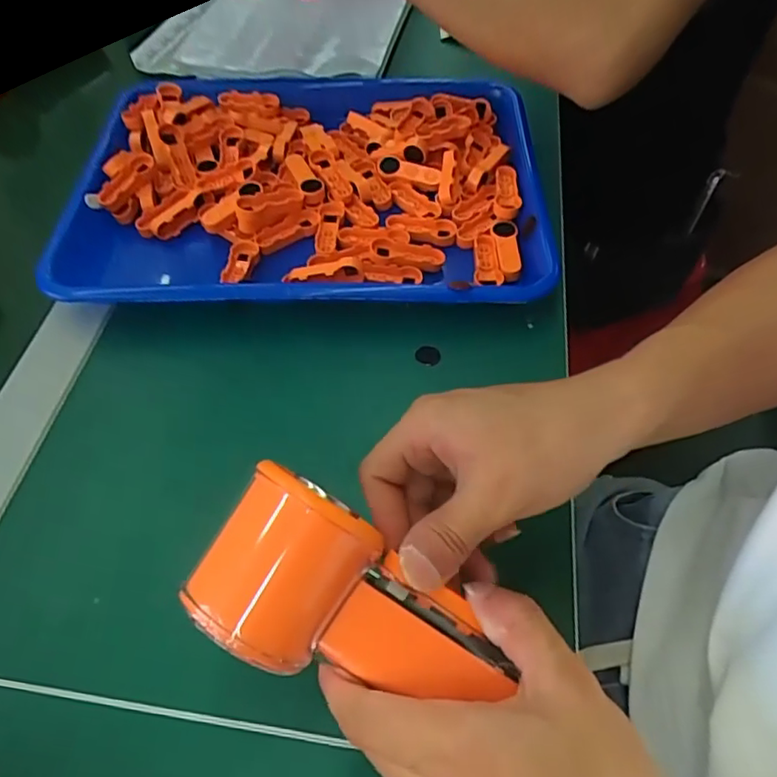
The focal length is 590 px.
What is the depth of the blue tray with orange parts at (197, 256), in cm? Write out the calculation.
Opposite edges: (44, 247), (559, 250)
Actual size ≈ 38.0 cm
Size in the image = √((559 − 44)² + (250 − 247)²) = 515 px
Distance from the camera = focal length × actual size / size in the image = 590 × 38.0 / 515 = 43.5 cm
